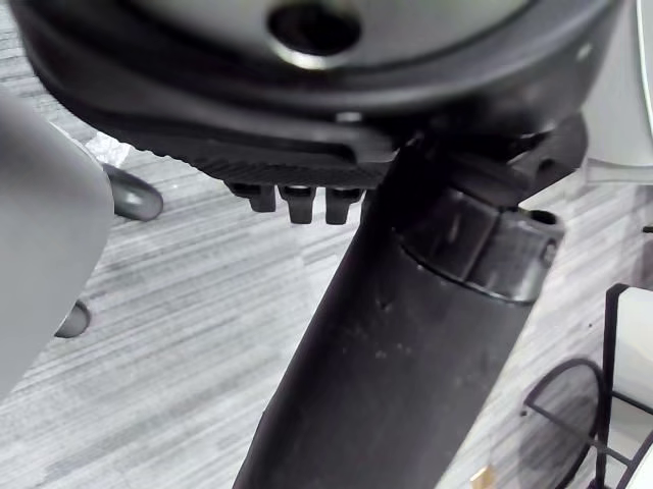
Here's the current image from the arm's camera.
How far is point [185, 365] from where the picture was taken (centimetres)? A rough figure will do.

63cm from the camera.

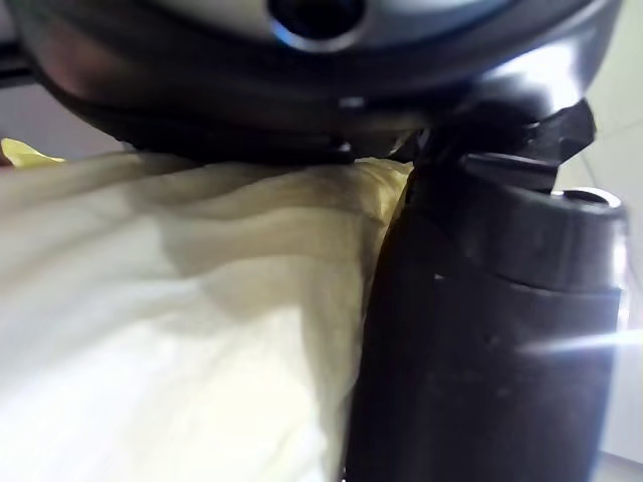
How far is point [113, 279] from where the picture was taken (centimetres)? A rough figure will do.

5cm from the camera.

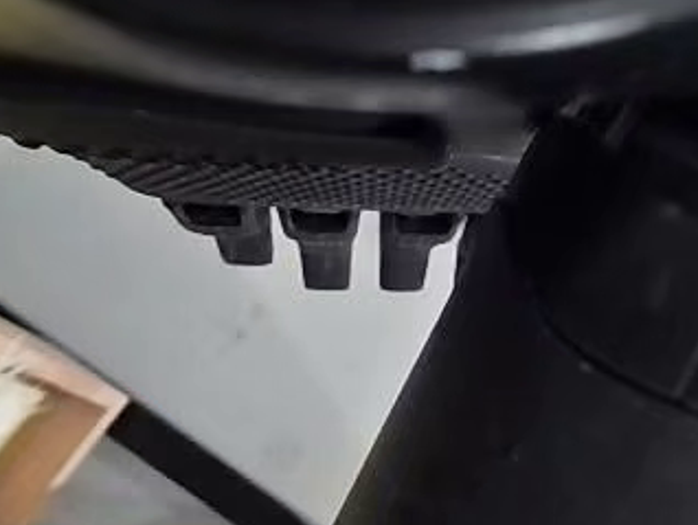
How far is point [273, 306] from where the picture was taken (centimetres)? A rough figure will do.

70cm from the camera.

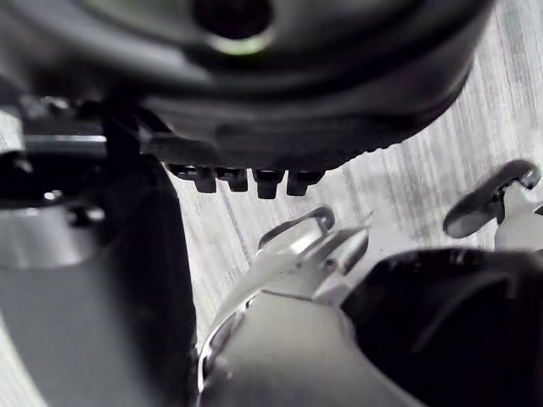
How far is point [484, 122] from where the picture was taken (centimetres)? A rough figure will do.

55cm from the camera.

